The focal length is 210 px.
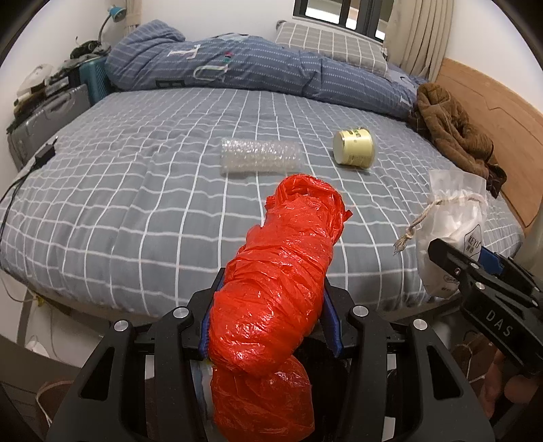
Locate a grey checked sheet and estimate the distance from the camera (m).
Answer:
[136,177], 0.282 m

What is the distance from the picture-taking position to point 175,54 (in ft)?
2.08

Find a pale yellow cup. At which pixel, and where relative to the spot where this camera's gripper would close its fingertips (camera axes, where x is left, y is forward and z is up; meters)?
(353, 148), offset (-0.155, 0.215, 0.173)

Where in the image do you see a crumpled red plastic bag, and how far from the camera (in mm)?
(275, 292), 77 mm

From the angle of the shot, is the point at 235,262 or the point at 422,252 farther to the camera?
the point at 422,252

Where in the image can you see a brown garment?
(455, 133)

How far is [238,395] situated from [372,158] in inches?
15.90

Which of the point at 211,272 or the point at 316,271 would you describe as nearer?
the point at 316,271

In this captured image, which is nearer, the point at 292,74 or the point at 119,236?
the point at 119,236

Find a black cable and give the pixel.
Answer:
(20, 177)

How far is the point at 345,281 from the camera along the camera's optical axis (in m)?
0.23

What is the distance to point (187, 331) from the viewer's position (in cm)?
6.6

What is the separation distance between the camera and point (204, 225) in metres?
0.24

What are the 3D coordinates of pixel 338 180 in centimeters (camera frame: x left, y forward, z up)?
(-12.2, 34.9, 7.6)

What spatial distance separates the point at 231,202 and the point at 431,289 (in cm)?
25.0

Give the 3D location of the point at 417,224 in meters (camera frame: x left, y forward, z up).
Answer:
(-0.118, 0.135, -0.001)

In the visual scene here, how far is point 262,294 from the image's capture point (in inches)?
3.01

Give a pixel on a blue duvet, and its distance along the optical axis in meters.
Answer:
(238, 71), 0.690 meters

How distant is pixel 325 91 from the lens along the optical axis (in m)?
0.75

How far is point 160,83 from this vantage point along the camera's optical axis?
0.71 m

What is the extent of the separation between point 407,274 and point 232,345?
0.919 ft

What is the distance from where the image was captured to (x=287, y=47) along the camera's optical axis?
0.69 metres

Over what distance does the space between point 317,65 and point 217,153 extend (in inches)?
27.72
